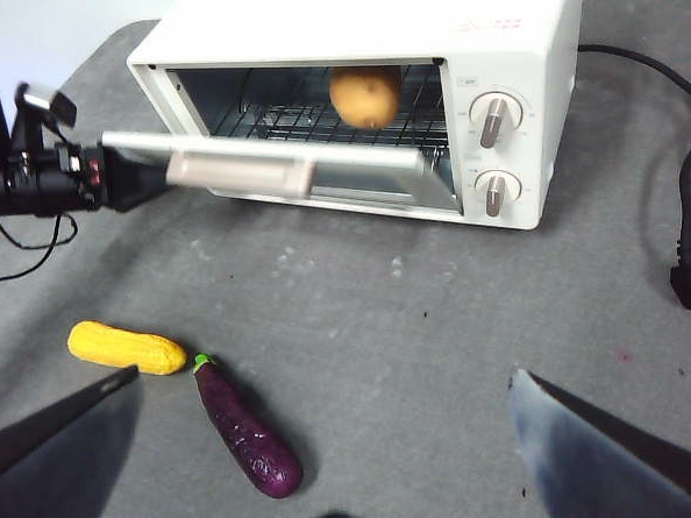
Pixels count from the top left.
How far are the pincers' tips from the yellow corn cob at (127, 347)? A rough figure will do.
415 mm
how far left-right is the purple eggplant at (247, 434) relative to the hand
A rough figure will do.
63 mm left
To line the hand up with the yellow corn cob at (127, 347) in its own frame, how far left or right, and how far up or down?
190 mm left; 170 mm down
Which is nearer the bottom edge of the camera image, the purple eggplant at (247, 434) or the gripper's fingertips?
the purple eggplant at (247, 434)
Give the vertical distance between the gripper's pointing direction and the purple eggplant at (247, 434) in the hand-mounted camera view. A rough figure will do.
191 mm down
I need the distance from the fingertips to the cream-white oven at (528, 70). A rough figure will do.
295 mm
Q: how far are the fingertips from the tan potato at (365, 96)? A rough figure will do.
335 mm
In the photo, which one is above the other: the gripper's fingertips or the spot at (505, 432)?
the gripper's fingertips
